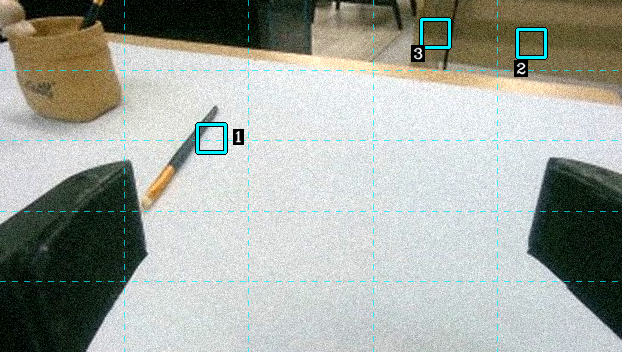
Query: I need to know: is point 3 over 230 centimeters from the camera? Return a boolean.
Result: False
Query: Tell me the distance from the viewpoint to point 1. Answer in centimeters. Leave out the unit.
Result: 33.3
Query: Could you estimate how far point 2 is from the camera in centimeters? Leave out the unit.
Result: 139.1
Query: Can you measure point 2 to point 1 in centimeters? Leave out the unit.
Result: 142.1
